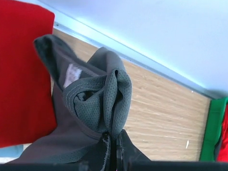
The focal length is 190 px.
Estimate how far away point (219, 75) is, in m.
0.555
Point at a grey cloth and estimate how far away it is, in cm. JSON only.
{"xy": [95, 102], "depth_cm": 14.0}
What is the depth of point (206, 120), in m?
0.757
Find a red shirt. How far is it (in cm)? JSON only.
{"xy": [4, 71], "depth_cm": 23.7}
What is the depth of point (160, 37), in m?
0.382
